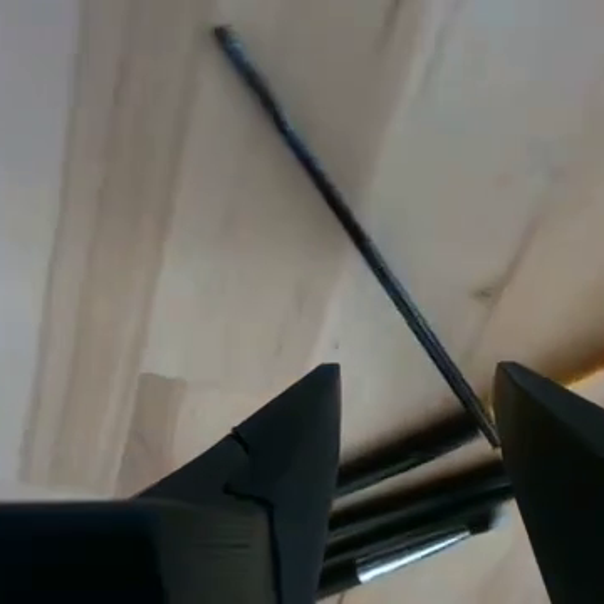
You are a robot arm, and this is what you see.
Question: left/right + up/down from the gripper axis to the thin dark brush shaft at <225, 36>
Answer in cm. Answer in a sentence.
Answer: To center the thin dark brush shaft at <225, 36> on the tool axis, the gripper moves 4.3 centimeters left and 6.7 centimeters up.

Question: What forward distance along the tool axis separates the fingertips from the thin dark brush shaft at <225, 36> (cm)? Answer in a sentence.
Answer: To be level with the thin dark brush shaft at <225, 36>, the gripper must still advance 3.2 centimeters.

